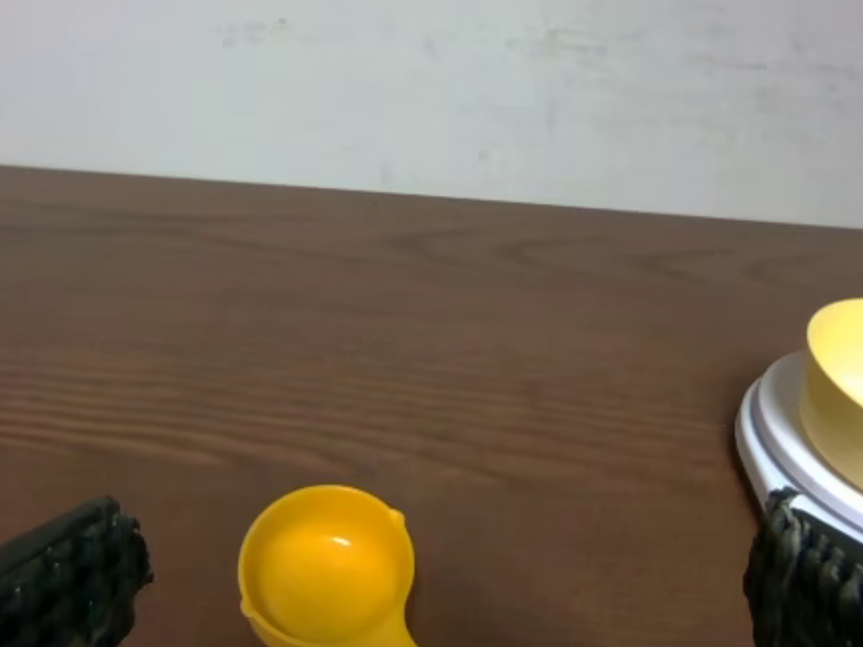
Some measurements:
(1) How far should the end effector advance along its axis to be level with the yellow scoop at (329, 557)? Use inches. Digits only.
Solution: 4.9
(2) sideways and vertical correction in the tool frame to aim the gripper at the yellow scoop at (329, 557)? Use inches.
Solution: 2.0 left, 5.2 down
